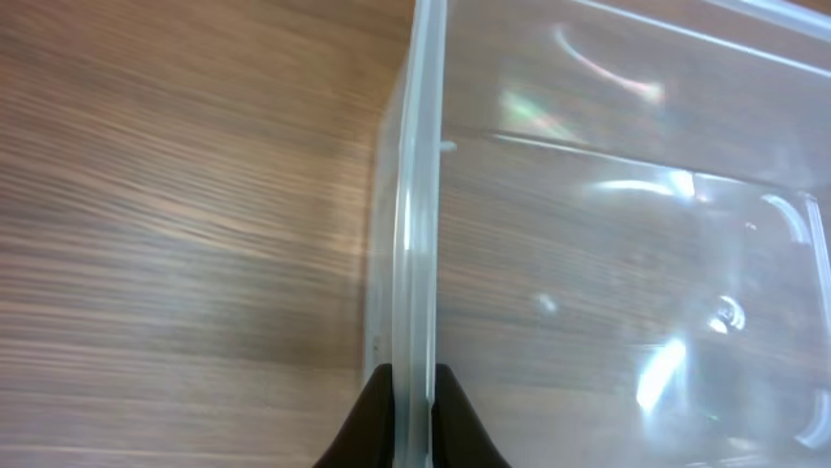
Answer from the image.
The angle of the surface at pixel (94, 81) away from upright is 90°.
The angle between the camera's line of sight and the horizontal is 69°.
